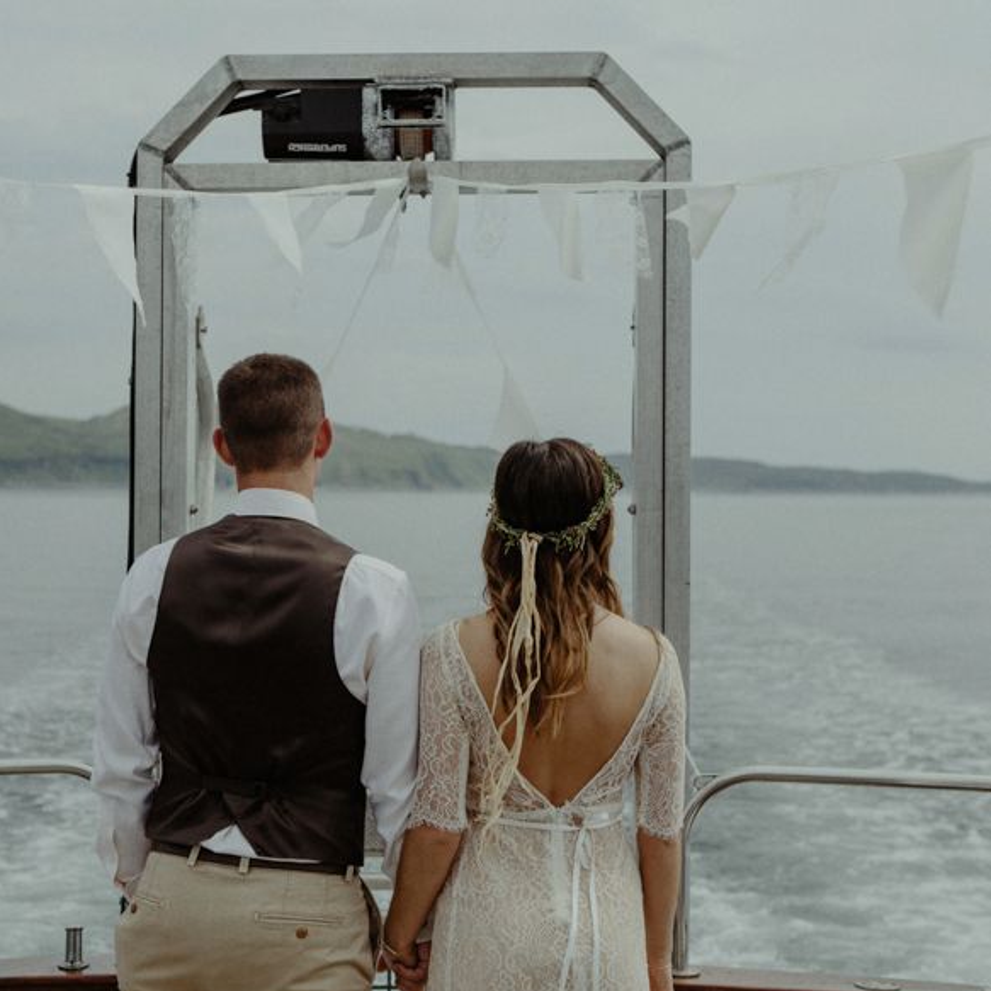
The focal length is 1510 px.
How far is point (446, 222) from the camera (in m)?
2.832
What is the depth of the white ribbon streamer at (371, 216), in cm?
295.1
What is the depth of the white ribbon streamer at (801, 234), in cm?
271.9
